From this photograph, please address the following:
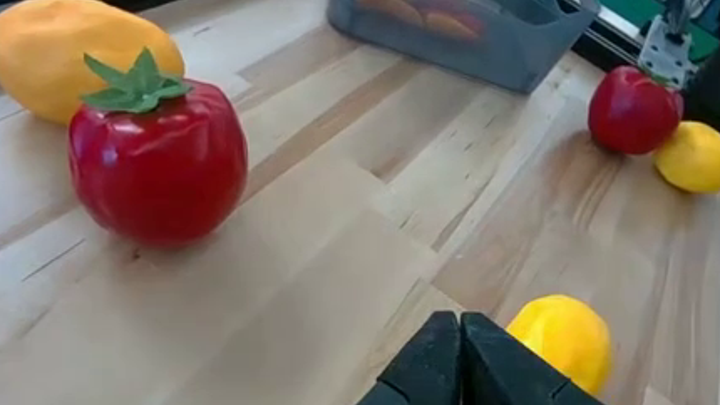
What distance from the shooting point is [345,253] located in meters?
0.27

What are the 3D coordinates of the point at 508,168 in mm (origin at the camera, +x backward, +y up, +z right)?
(-361, 23, 100)

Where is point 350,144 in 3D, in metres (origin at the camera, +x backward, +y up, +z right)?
(-0.325, 0.033, -0.004)

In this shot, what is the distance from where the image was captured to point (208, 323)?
221 mm

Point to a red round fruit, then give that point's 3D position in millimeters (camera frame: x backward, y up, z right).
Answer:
(156,159), at (-198, 14, -70)

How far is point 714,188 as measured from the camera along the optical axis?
15.68 inches

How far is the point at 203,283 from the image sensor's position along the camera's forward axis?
9.17 inches

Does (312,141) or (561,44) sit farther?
(561,44)

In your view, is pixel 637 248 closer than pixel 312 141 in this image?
No

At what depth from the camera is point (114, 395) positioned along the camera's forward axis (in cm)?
19.2

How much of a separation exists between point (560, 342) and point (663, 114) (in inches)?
10.16

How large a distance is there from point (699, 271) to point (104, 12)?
0.38 m

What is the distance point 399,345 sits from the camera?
0.24 metres

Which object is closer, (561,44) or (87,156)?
(87,156)

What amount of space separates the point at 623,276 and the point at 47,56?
319mm

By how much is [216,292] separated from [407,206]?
11.8cm

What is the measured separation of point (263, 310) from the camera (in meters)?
0.23

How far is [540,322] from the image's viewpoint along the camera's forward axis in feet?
0.72
